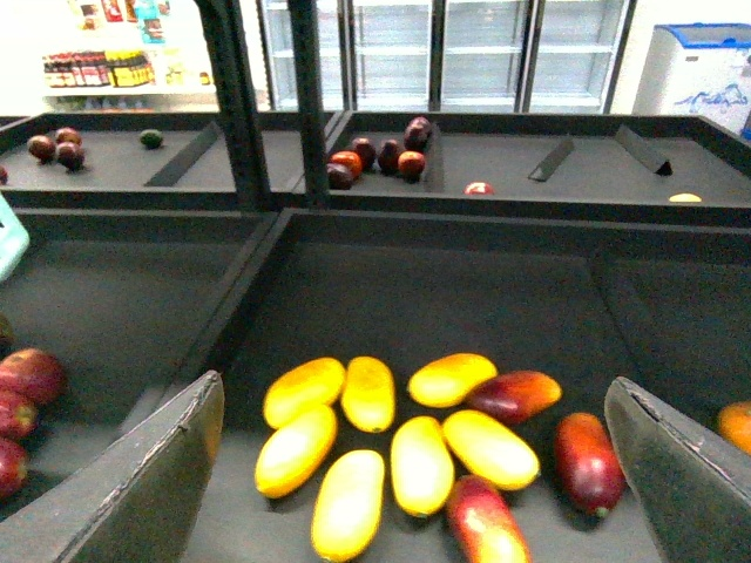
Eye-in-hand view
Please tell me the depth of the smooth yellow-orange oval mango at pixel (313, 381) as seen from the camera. It's 60.0cm away.
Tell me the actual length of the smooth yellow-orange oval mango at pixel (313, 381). It's 11.4cm long.
